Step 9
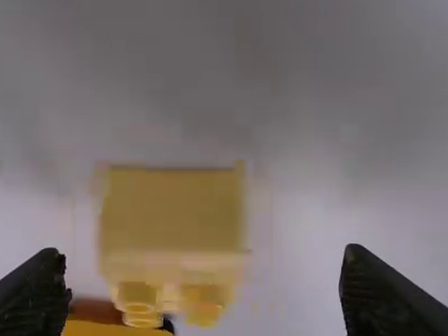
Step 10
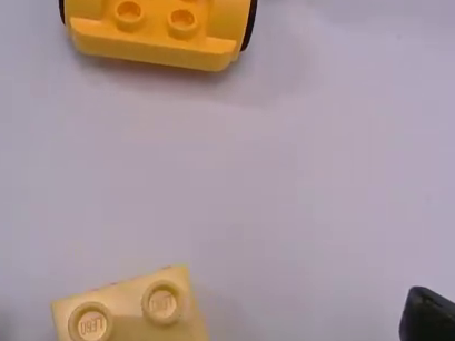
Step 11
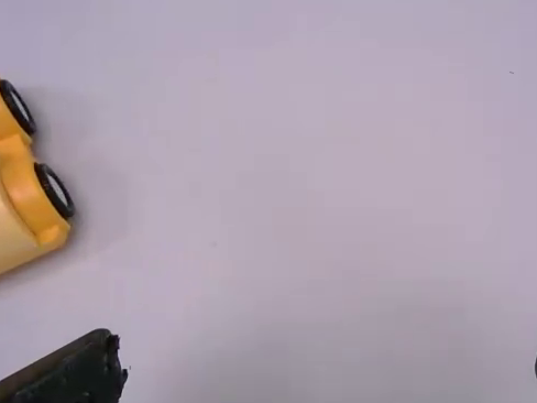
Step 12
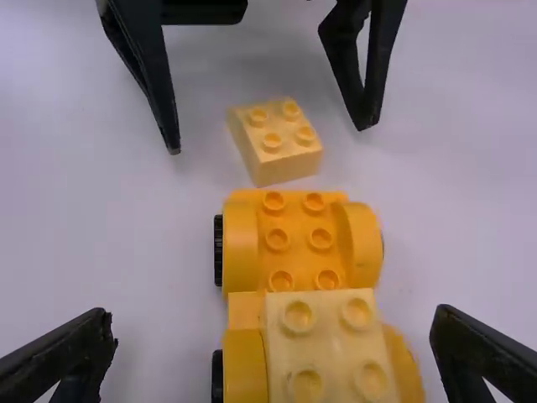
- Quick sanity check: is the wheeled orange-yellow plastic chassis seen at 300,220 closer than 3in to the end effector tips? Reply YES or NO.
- YES
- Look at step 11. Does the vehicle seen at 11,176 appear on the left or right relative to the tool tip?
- left
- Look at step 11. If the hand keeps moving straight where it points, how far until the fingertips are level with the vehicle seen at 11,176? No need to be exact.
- 3in
